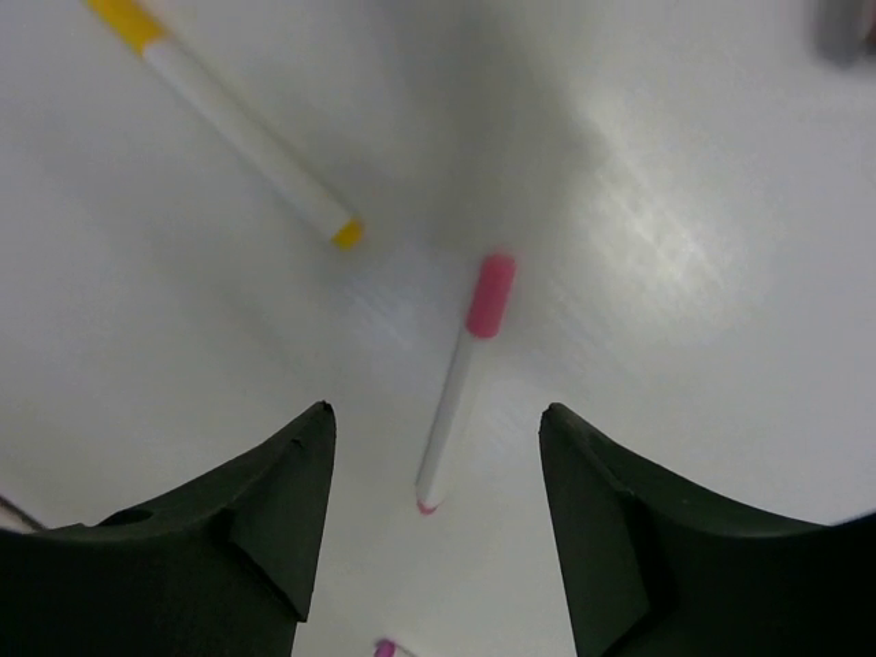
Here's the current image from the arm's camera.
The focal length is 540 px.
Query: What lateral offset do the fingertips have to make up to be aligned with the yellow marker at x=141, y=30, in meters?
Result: 0.098 meters left
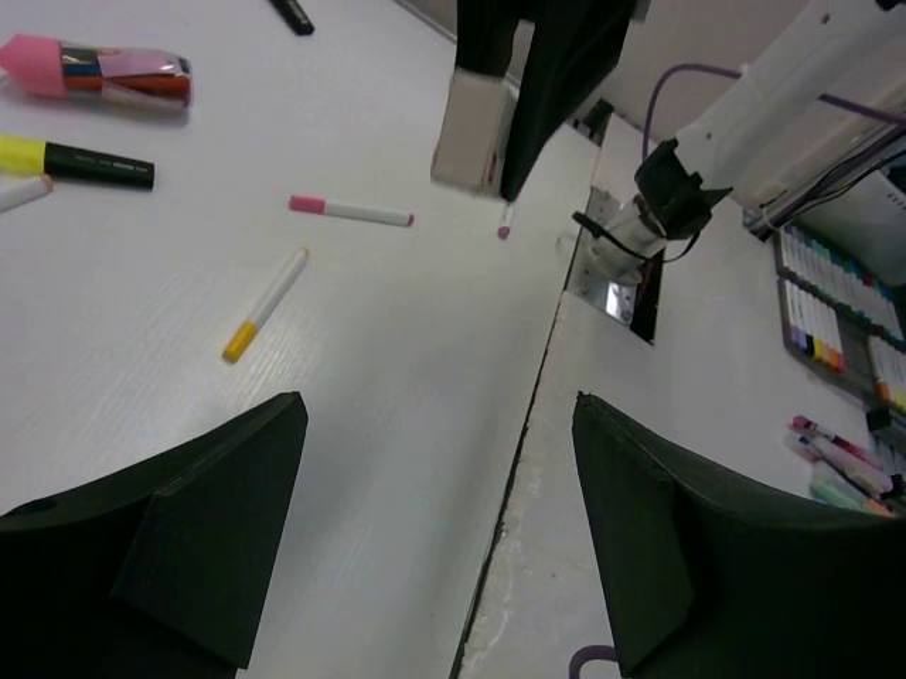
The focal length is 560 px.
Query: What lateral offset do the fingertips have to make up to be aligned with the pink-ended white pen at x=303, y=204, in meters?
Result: 0.133 meters left
